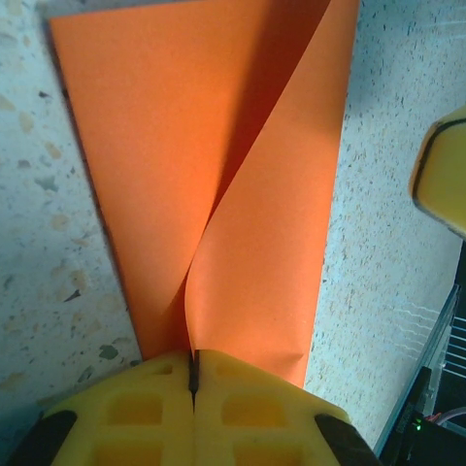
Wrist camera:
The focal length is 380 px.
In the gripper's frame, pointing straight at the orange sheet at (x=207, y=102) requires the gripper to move up.
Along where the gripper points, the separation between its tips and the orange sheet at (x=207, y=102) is 1.4 cm.
